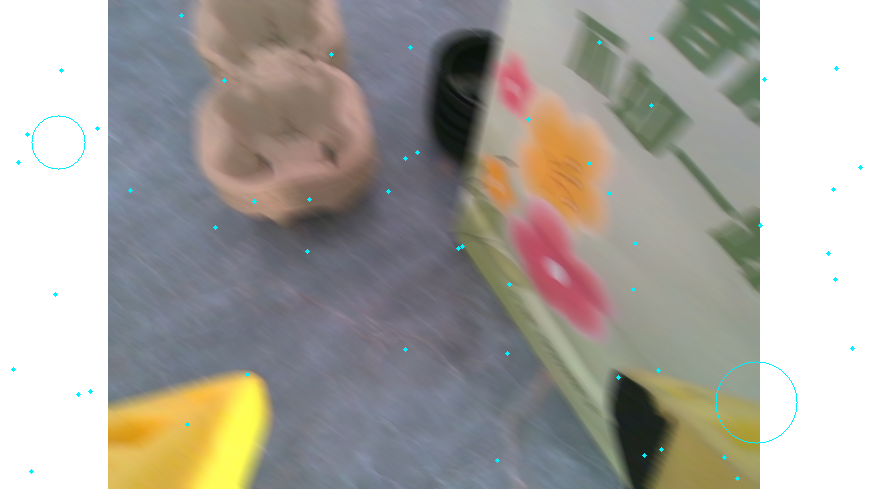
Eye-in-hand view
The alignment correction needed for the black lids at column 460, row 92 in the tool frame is 1.7 cm right and 4.7 cm up.
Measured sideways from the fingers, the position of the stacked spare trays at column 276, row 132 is 11.7 cm left.
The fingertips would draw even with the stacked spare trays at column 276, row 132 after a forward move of 22.9 cm.
